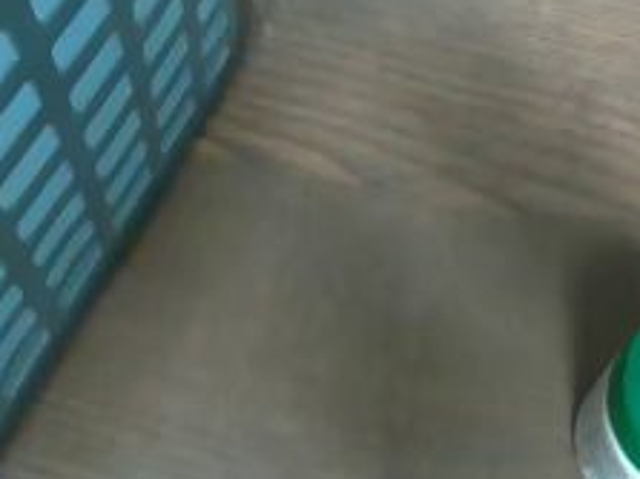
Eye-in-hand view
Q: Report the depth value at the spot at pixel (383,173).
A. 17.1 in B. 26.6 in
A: A
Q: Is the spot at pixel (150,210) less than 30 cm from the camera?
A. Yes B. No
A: B
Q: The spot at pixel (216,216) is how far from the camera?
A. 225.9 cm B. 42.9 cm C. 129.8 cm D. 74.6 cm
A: B
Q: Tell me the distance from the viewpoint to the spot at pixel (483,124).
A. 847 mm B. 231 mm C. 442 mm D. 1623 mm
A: C
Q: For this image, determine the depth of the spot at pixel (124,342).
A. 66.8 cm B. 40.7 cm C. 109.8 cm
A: B
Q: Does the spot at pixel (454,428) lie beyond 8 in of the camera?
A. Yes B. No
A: A
